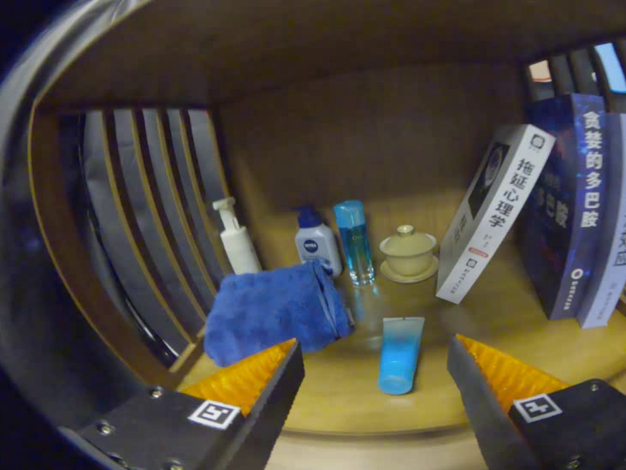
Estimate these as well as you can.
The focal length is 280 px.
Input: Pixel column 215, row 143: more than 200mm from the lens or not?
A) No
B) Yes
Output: B
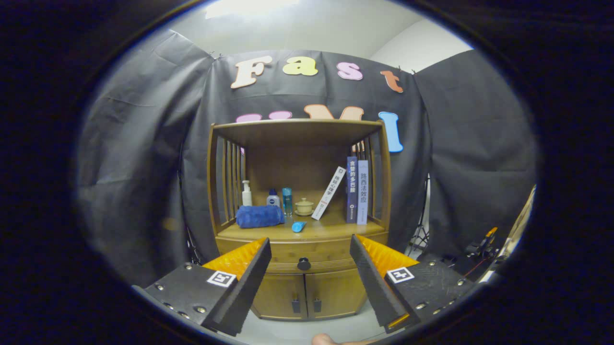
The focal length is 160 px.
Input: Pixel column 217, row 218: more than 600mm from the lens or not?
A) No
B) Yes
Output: A
